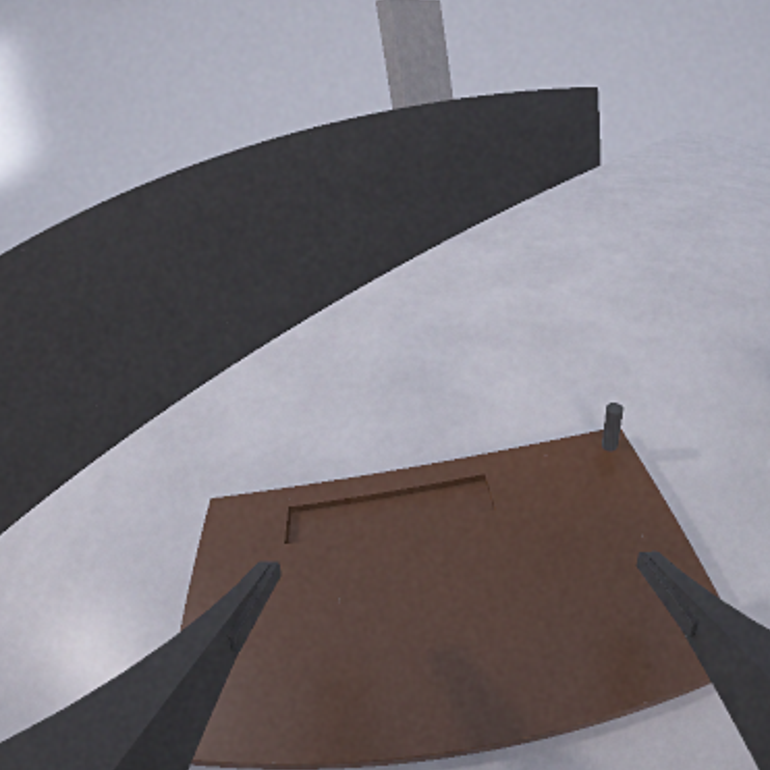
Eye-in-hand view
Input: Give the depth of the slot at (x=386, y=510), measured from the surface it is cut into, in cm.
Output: 0.4 centimeters
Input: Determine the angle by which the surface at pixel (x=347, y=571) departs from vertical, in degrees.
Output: 90 deg
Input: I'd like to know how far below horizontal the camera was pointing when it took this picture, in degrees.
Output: 34 deg
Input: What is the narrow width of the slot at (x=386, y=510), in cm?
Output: 2.0 centimeters
